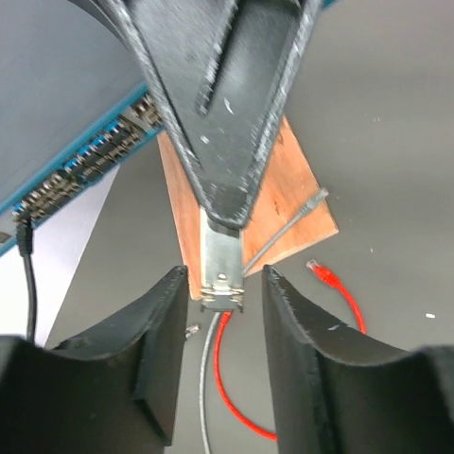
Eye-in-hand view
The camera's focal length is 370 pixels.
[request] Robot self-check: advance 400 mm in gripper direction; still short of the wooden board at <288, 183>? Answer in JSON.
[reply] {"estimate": false}
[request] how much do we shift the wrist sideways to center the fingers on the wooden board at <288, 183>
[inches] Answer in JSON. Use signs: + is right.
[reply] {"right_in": 3.4}
